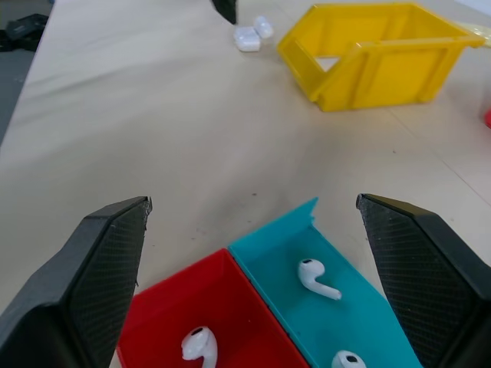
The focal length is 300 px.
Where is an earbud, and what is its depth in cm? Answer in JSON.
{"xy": [198, 344], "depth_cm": 15.7}
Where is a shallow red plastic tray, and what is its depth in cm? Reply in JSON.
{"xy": [200, 289], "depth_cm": 19.0}
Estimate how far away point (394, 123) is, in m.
0.35
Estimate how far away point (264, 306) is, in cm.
16.2
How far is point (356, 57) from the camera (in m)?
0.29
